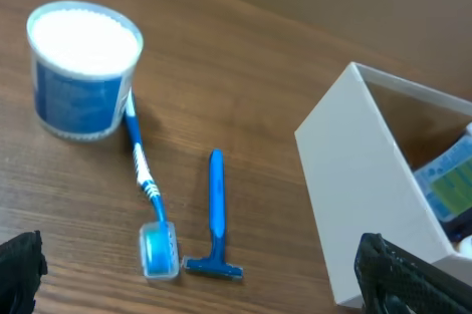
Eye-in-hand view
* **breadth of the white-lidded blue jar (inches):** 3
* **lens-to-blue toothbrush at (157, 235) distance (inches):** 9
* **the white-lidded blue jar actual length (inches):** 4
